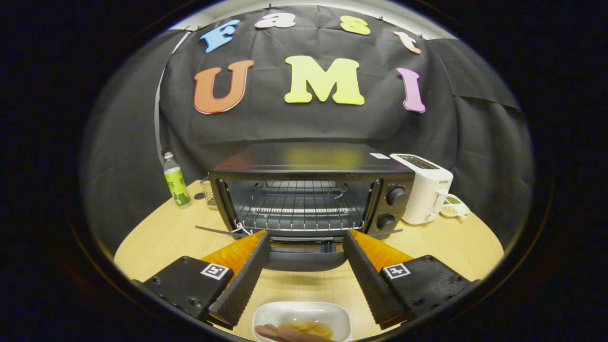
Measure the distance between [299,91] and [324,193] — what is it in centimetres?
47.3

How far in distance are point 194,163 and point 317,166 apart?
664mm

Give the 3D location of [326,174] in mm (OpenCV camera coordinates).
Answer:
(24, -4, 202)

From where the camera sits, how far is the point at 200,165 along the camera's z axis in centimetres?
59.5

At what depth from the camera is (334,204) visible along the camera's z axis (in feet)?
1.21

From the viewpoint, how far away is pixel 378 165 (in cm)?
22.5

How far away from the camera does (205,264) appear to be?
65mm

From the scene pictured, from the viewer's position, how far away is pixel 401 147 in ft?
2.07

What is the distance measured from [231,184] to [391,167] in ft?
0.86

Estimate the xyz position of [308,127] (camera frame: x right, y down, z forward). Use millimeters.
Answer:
(5, -226, 583)

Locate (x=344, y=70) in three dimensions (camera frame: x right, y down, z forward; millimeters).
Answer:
(168, -557, 530)

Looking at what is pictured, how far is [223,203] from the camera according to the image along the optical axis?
0.23 m

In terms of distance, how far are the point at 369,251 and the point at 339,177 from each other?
0.12 m

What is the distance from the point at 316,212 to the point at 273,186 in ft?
0.52

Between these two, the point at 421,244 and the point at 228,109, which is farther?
the point at 228,109

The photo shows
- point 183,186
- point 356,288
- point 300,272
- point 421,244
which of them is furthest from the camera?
point 183,186

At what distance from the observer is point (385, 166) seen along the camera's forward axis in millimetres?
222

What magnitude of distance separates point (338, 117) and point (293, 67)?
1.113 feet

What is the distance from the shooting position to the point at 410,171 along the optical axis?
20.2cm

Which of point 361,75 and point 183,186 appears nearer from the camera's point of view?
point 183,186

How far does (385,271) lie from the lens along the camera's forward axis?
0.06 metres

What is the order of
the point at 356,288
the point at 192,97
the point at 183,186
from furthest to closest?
the point at 192,97
the point at 183,186
the point at 356,288
